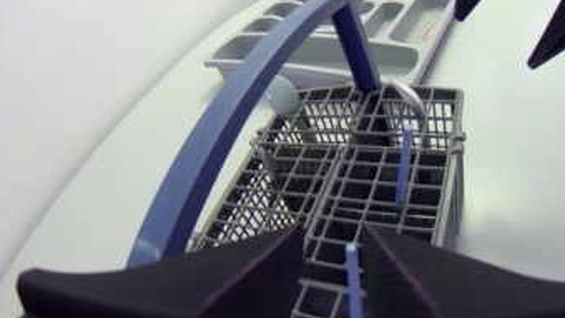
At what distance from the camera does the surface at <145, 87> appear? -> Approximately 30.3 in
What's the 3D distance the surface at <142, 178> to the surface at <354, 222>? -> Approximately 16.4 in
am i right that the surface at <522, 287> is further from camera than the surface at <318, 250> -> No
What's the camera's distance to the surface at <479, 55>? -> Approximately 18.0 in
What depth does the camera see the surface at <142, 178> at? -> Approximately 21.1 in
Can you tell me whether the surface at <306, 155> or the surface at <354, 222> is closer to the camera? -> The surface at <354, 222>
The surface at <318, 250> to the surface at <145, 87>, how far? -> Approximately 26.9 in
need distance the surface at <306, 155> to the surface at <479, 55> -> Approximately 13.7 in
